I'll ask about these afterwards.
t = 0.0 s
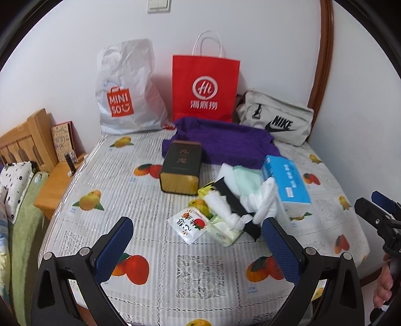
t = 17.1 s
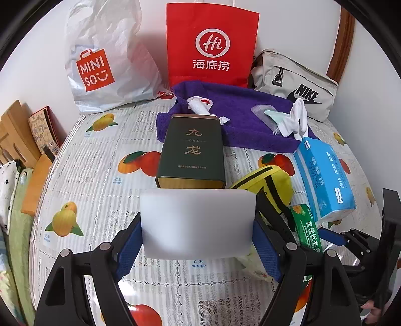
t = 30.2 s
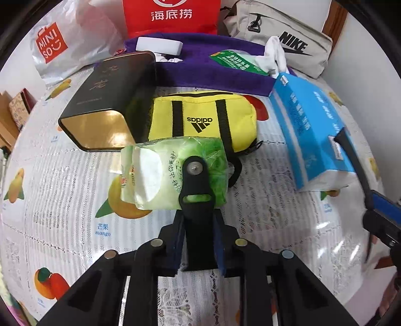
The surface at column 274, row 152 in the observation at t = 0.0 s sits 44.8 cm from the camera.
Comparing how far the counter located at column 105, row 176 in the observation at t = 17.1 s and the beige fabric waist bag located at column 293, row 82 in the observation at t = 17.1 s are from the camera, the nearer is the counter.
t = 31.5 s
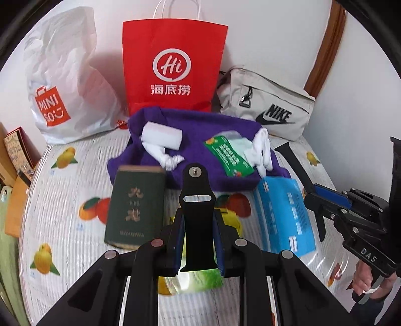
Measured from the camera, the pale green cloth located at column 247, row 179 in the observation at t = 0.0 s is 27.7 cm away.
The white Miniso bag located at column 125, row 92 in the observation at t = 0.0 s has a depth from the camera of 37.8 cm.
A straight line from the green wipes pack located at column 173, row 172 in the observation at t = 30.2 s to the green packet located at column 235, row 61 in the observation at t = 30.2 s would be 25.4 cm long.
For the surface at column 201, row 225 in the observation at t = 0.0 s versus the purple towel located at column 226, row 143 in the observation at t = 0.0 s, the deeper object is the purple towel located at column 226, row 143 in the observation at t = 0.0 s.
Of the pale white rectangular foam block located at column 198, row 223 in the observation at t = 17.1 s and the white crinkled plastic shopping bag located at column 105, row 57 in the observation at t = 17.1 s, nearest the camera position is the pale white rectangular foam block.
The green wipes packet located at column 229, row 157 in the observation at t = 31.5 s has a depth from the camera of 33.2 cm.
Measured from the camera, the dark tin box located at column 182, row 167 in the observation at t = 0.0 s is 30.7 cm away.
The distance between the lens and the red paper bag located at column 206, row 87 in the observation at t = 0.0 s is 47.2 cm.
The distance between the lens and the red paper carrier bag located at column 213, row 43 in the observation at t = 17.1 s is 27.7 cm.
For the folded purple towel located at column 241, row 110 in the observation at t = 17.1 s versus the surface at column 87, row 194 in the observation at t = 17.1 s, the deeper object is the folded purple towel located at column 241, row 110 in the observation at t = 17.1 s.
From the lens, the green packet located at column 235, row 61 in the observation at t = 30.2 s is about 22.6 cm away.
